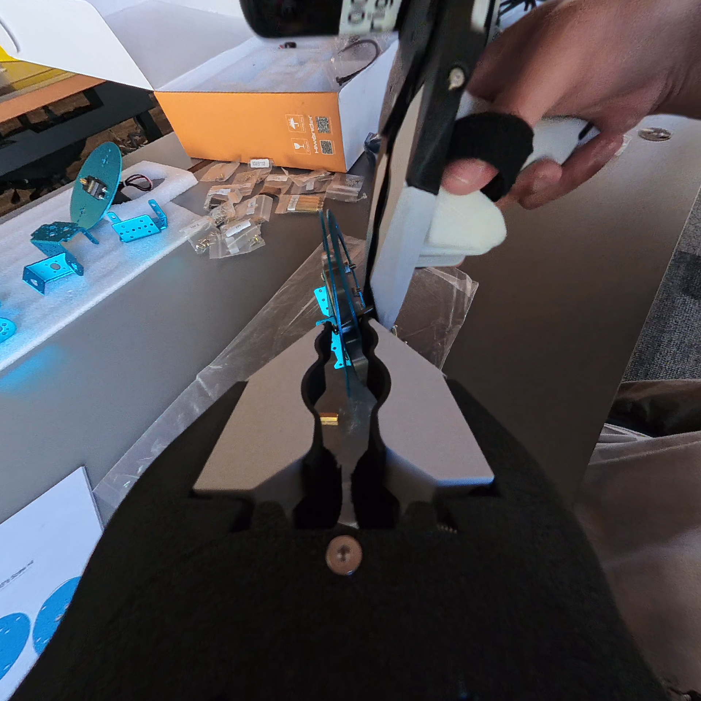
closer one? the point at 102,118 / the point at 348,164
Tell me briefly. Pretty sure it's the point at 348,164.
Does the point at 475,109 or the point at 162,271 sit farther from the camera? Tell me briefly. Probably the point at 162,271.
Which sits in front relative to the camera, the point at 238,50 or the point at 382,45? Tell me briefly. That's the point at 382,45.
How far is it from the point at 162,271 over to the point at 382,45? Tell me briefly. I'd say 45.9cm.
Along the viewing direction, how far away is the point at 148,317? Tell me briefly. The camera is 29.5cm from the point at 148,317.
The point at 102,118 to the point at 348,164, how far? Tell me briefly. That's roughly 106.0cm.
